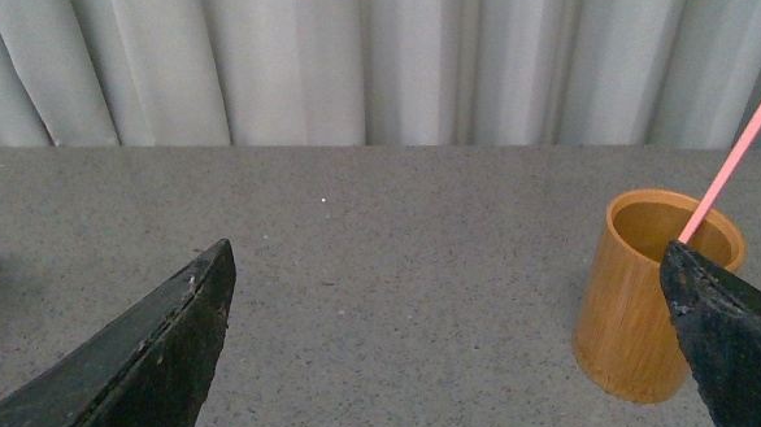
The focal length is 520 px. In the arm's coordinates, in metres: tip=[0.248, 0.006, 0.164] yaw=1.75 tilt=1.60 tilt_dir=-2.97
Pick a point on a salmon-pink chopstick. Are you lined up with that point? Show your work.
Salmon-pink chopstick: at (736, 158)
Going straight down, the gripper lands: below the image
Error right in the image ≈ 0.209 m
Error up in the image ≈ 0.206 m
Image right, in the arm's axes = (cos(yaw), sin(yaw)) = (cos(1.75), sin(1.75)) = (-0.178, 0.984)
Image up, in the arm's axes = (-sin(yaw), cos(yaw)) = (-0.984, -0.178)
Move = error right · image right + error up · image up = 0.209 · (-0.178, 0.984) + 0.206 · (-0.984, -0.178) = (-0.240, 0.169) m
Target = tip + move = (0.248, 0.006) + (-0.240, 0.169) = (0.008, 0.175) m
Distance to move = √((-0.240)² + 0.169²) = 0.294 m
Lined up (within 0.02 m)? 0.294 ≥ 0.02, so no
